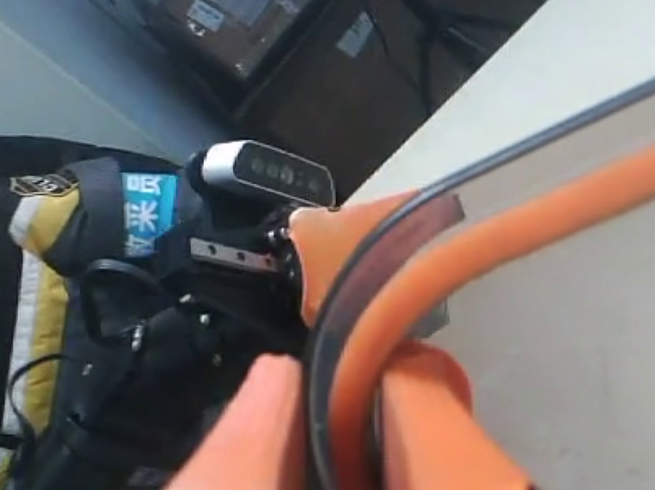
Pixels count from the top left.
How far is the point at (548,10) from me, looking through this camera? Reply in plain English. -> 0.92 m from the camera.
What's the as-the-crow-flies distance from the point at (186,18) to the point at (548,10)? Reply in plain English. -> 1.10 m or so.
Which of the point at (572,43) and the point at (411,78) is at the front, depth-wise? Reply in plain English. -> The point at (572,43) is in front.
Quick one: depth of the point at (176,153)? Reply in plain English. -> About 1.55 m from the camera.
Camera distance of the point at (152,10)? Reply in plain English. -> It's roughly 1.88 m from the lens.
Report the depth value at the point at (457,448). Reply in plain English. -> I'd say 0.09 m.
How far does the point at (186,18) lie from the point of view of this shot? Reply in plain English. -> 1.82 m.
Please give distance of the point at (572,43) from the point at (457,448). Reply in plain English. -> Close to 0.82 m.
